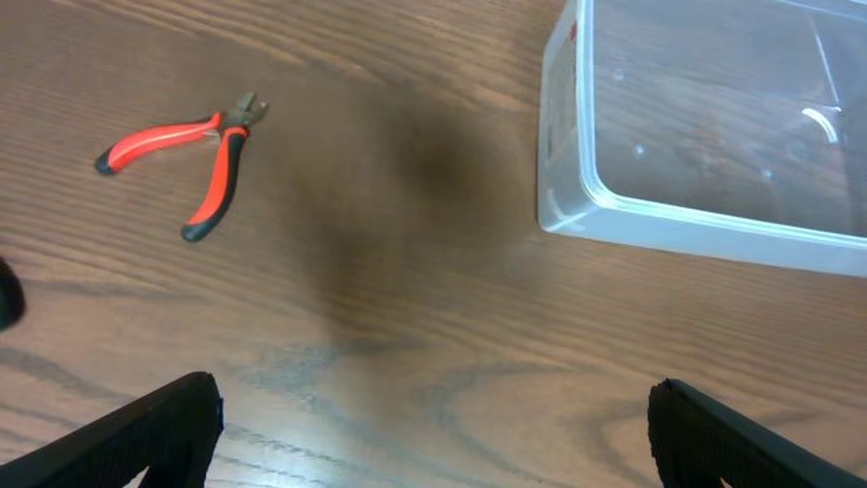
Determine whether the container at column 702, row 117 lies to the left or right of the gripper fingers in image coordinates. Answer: right
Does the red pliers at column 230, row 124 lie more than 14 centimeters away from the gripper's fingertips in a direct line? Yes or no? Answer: yes
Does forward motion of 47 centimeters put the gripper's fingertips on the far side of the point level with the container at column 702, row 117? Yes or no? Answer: yes
